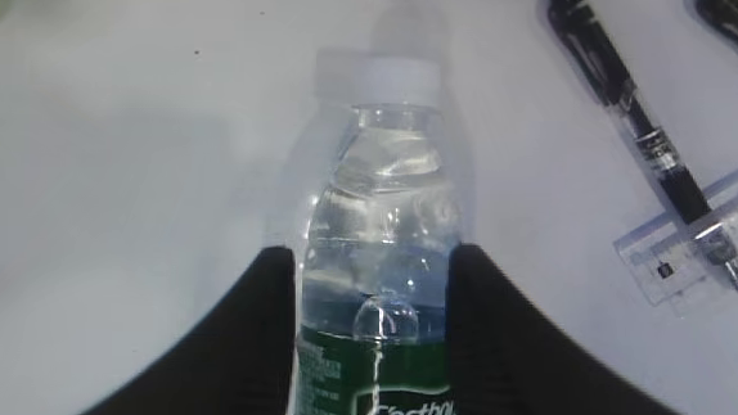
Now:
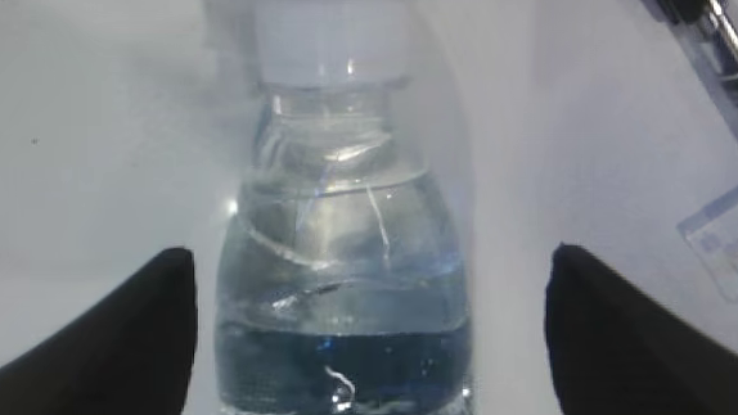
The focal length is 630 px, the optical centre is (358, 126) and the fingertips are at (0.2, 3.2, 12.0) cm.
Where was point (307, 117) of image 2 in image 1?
[376, 129]
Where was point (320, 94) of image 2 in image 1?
[386, 111]
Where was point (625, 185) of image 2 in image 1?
[577, 209]
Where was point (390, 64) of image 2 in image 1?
[428, 99]
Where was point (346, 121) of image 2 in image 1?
[400, 131]
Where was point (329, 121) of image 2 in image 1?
[390, 129]
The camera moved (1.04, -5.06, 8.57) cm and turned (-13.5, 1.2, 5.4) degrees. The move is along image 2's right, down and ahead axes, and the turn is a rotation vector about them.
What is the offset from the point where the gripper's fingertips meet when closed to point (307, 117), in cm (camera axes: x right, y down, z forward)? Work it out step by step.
In image 1: (376, 129)
Lens distortion: small
With the camera's turn undone = (376, 129) rotated by (13.5, -1.2, -5.4) degrees = (356, -23)
Disparity in y = -23 - 117 = -140 px
Pixels from centre = -23 - 126 = -149 px
Depth = (focal length * move down - pixels from centre * move ahead) / disparity = (630 * (-5.06) - (-149) * 8.57) / (-140) = (-3187.8 - (-1276.93)) / (-140) = -1910.87 / (-140) = 13.6 cm
Right of the camera = (x - centre x) * depth / focal length = (307 - 358) * 13.6 / 630 = -1.1 cm
Down from the camera = (y - centre y) * depth / focal length = (117 - 126) * 13.6 / 630 = -0.2 cm
From the fingertips = (right, down, depth) - fingertips = (-1.1, -0.2, 13.6) - (0.2, 3.2, 12.0) = (-1.3, -3.4, 1.6) cm
Is that point where the fingertips would close? no
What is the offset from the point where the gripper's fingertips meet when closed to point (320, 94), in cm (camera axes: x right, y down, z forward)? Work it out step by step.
In image 1: (386, 111)
Lens distortion: small
With the camera's turn undone = (386, 111) rotated by (13.5, -1.2, -5.4) degrees = (365, -43)
Disparity in y = -43 - 94 = -137 px
Pixels from centre = -43 - 126 = -169 px
Depth = (focal length * move down - pixels from centre * move ahead) / disparity = (630 * (-5.06) - (-169) * 8.57) / (-137) = (-3187.8 - (-1448.33)) / (-137) = -1739.47 / (-137) = 12.7 cm
Right of the camera = (x - centre x) * depth / focal length = (320 - 358) * 12.7 / 630 = -0.8 cm
Down from the camera = (y - centre y) * depth / focal length = (94 - 126) * 12.7 / 630 = -0.6 cm
From the fingertips = (right, down, depth) - fingertips = (-0.8, -0.6, 12.7) - (0.2, 3.2, 12.0) = (-1.0, -3.8, 0.7) cm
Is that point where the fingertips would close? no
